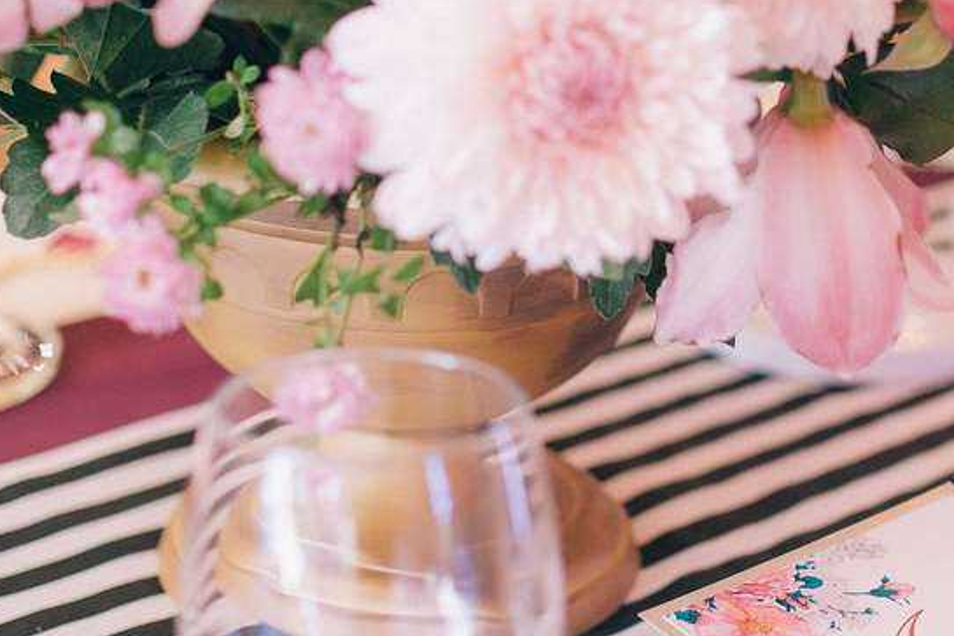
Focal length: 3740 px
Let me know the depth of the gold footed vase. Roughly is fine.
Answer:
about 1.03 m
distance from camera to point (825, 0)? Roughly is fine.
Answer:
about 0.90 m
From this vantage point, how far off is point (280, 507)? Roughly is fine.
Answer:
about 0.84 m
Find the distance between point (429, 540) and the camera. Roughly is fine.
Answer:
about 0.84 m
Depth estimate for point (515, 9), please. Roughly is fine.
Answer:
about 0.86 m
The gold footed vase at (455, 326) and point (515, 9): distance? Roughly is fine.
Answer:
about 0.20 m
